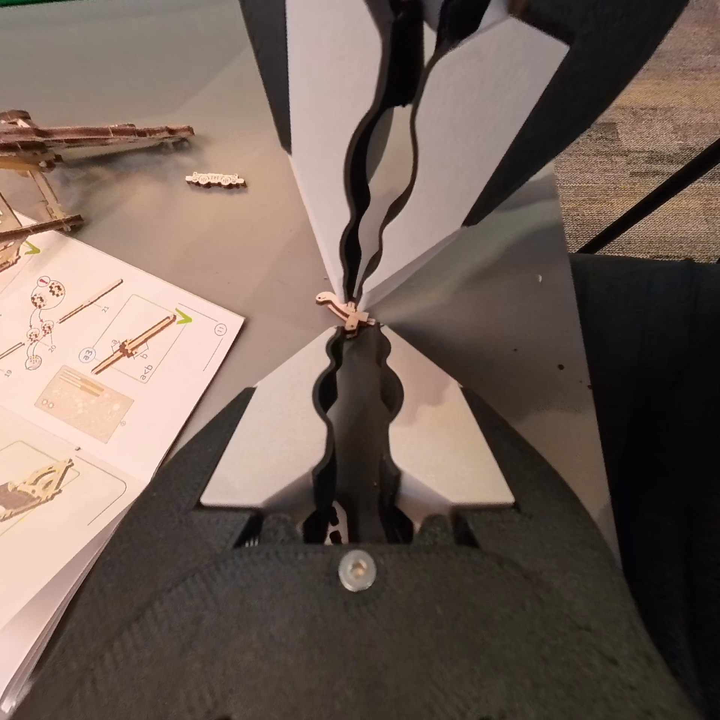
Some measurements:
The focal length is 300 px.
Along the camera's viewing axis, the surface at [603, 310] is 17.1 cm out.
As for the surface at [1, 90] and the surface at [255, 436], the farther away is the surface at [1, 90].
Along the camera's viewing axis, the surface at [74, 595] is 13.2 cm out.
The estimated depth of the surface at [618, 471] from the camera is 14.4 cm.
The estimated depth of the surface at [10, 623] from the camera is 11.1 cm.
